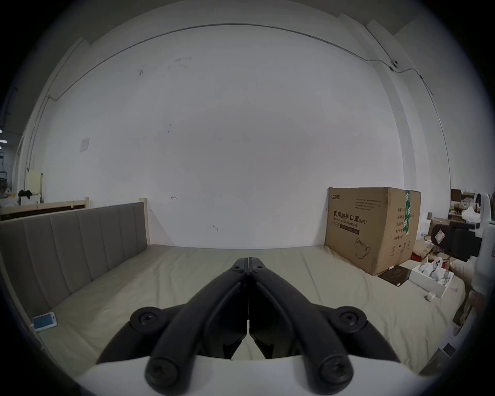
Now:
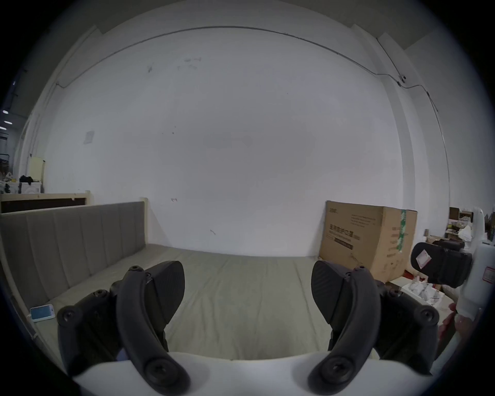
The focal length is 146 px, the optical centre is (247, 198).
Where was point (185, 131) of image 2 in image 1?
[180, 127]
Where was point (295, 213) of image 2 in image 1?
[297, 202]
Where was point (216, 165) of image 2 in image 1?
[214, 159]
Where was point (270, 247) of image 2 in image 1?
[274, 239]
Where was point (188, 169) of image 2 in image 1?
[185, 165]
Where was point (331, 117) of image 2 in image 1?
[326, 104]
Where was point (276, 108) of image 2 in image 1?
[270, 98]
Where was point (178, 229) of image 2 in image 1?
[179, 228]
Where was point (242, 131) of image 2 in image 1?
[238, 123]
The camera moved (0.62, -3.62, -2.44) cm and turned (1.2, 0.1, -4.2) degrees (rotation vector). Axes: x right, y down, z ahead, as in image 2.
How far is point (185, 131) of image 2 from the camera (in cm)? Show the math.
In image 1: (180, 127)
Lens distortion: too large to triangulate
Estimated depth ≈ 106.0 cm
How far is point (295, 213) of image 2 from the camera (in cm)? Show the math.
In image 1: (297, 202)
Lens distortion: small
With the camera's turn undone = (297, 202) rotated by (-1.2, -0.1, 4.2) degrees = (296, 209)
Shift in y = 209 - 213 = -4 px, too small to triangulate
Estimated depth ≈ 114.9 cm
